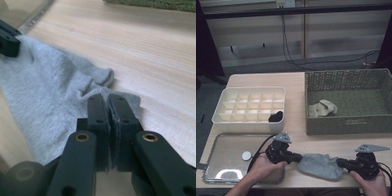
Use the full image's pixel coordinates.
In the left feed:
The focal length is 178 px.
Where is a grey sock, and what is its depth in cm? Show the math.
Location: (47, 101)
Edge pixels: (10, 111), (97, 67)
Span in pixels = √((97 − 10)² + (111 − 67)²) = 97 px
Physical span ≈ 9.4 cm
Depth = focal length × physical span / span in pixels = 178 × 9.4 / 97 = 17.2 cm
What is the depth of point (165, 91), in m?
0.131
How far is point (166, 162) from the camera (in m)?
0.055
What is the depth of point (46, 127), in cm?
14.5
